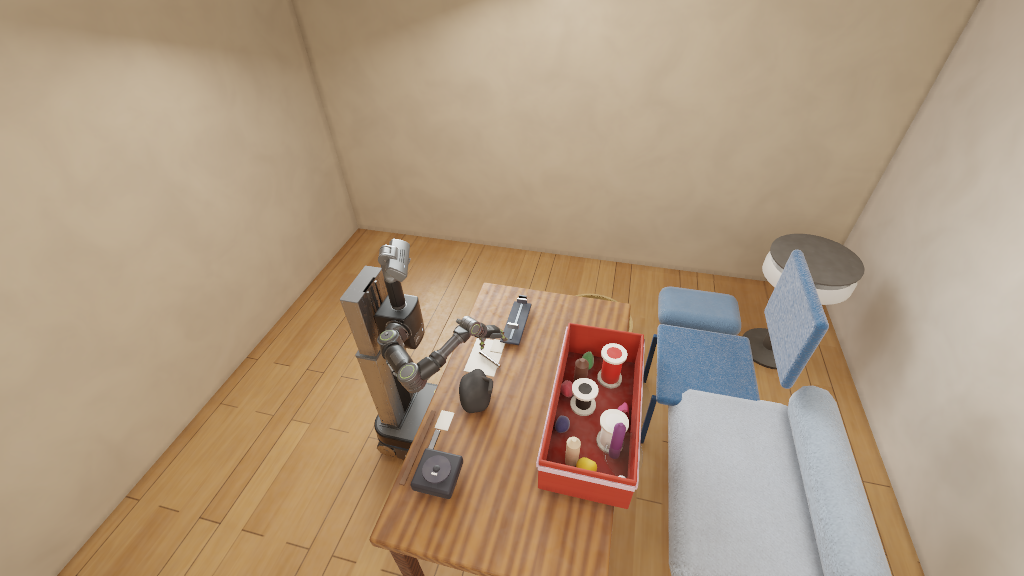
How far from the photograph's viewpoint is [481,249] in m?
4.112

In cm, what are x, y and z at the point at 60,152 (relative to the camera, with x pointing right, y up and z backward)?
(-195.5, 58.7, -200.0)

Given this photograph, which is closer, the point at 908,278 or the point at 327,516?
the point at 327,516

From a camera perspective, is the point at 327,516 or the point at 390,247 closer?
the point at 390,247

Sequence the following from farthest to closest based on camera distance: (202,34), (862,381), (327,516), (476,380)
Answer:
(862,381)
(202,34)
(327,516)
(476,380)

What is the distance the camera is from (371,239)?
168.05 inches

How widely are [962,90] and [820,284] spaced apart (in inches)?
46.81

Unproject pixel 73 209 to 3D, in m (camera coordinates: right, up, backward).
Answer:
(-1.973, 0.353, -2.079)

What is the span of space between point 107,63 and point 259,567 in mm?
2474

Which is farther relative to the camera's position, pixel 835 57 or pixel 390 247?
pixel 835 57

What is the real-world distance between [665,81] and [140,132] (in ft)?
9.675

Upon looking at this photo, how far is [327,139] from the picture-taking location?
376.7 centimetres

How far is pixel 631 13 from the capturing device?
273.5cm

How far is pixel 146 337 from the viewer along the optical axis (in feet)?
8.206

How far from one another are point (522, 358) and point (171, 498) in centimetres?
207.1

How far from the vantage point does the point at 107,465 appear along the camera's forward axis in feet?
7.856

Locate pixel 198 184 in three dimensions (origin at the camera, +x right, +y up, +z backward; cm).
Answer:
(-181.6, 59.9, -267.6)

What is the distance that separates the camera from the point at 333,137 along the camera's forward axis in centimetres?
381.1

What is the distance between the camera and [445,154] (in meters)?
3.659

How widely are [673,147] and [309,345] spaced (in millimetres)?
2914

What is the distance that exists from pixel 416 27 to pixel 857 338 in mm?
3539

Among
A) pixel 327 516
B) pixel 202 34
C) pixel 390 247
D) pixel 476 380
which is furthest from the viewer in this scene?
pixel 202 34

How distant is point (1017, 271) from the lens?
6.210 feet
